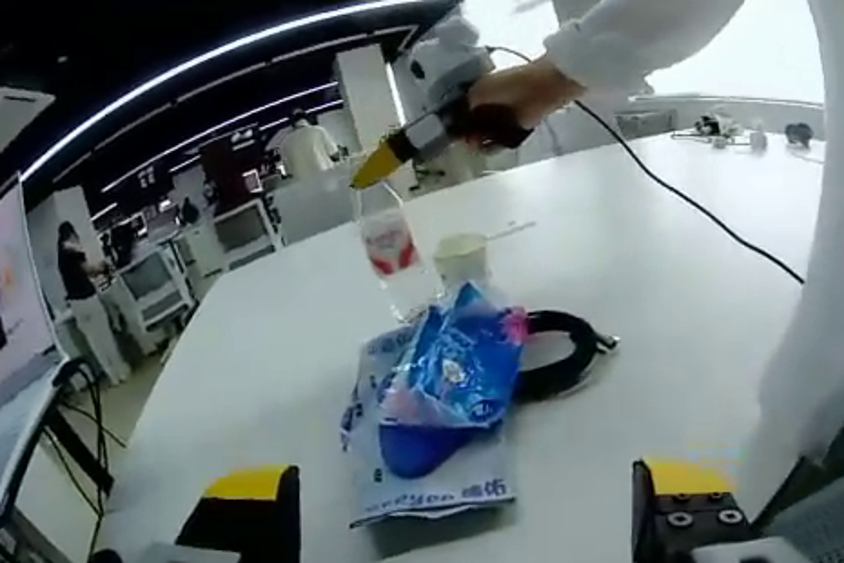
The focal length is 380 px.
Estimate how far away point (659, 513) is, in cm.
7.4
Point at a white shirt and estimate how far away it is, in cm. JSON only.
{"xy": [305, 148], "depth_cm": 246.1}
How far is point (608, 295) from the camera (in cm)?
41.1
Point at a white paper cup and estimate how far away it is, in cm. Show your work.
Pixel: (460, 256)
Edge pixels: (436, 263), (487, 263)
Size in pixels = 487 - 436 = 51 px
True size ≈ 5.4 cm
Distance = focal length * true size / size in pixels = 380 * 5.4 / 51 = 40.2 cm
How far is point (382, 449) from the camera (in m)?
0.269
